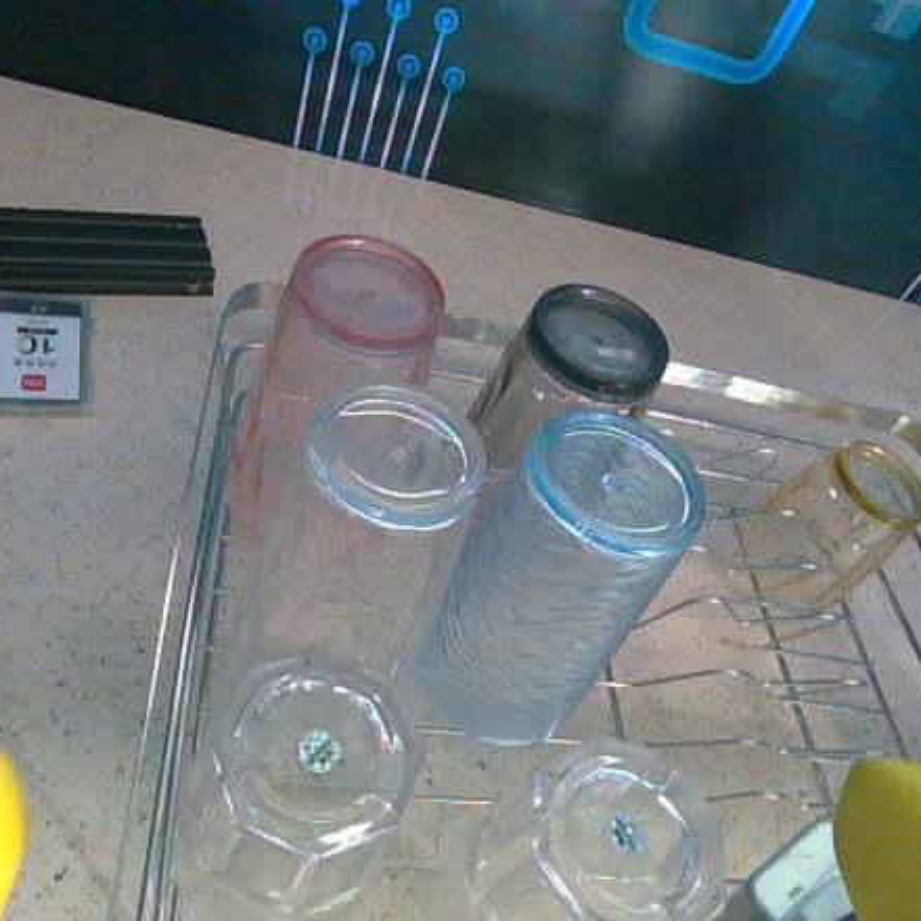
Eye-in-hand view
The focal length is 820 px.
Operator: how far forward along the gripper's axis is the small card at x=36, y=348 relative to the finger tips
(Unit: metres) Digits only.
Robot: 0.368
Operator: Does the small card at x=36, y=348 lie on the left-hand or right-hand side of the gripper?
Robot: left
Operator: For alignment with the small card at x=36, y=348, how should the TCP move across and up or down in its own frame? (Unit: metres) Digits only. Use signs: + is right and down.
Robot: -0.218, 0.056
